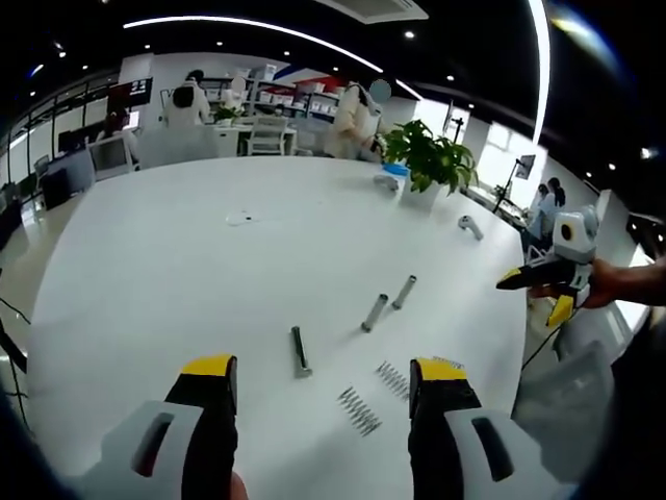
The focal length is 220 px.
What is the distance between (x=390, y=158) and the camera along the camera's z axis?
2.650ft

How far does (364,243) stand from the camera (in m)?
0.46

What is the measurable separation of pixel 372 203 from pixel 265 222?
1.254 feet

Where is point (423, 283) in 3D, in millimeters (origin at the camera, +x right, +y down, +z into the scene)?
(179, 46, 384)

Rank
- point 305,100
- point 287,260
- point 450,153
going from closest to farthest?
1. point 287,260
2. point 450,153
3. point 305,100

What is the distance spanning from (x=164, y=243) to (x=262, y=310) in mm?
232

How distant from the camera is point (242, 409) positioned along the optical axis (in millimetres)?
158

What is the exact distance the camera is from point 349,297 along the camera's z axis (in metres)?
0.32

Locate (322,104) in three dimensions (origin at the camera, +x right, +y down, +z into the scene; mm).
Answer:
(-131, -3892, 4558)

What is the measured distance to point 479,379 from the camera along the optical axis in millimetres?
223

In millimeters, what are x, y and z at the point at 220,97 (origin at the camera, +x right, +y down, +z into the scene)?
(-2424, -3661, 3537)

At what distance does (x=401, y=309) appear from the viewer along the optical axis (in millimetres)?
316

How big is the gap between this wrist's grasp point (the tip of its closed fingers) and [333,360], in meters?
0.12

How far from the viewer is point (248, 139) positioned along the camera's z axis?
2.50 meters

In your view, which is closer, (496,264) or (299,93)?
(496,264)

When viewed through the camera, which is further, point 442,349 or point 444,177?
point 444,177

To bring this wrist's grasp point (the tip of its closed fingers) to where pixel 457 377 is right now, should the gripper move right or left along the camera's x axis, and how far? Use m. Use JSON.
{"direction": "right", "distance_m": 0.060}

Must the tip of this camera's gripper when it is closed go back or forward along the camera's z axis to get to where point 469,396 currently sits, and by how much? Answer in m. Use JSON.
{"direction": "back", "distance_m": 0.049}

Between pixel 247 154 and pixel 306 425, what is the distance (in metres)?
3.06

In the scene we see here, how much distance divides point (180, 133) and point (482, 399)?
53.57 inches

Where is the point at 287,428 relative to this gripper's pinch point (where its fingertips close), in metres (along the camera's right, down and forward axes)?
(-0.039, 0.095, 0.038)

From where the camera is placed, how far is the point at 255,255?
344 millimetres

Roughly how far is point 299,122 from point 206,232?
7.831 ft

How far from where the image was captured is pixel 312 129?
2.36m

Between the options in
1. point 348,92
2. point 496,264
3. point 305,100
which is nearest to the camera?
point 496,264

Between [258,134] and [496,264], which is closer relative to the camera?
[496,264]

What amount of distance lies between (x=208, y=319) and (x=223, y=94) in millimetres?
5523
